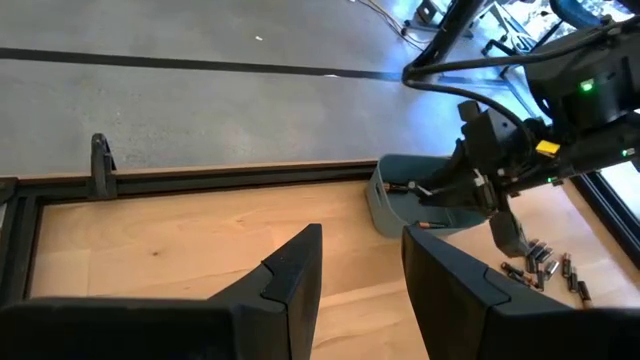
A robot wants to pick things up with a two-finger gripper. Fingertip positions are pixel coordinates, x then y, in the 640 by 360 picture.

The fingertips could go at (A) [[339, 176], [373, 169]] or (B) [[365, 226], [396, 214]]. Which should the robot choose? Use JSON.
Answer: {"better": "B", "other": "slips"}

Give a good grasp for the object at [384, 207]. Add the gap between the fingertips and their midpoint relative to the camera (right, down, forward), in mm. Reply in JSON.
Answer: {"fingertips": [[371, 236], [401, 220]], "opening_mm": 54, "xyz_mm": [80, 56, 404]}

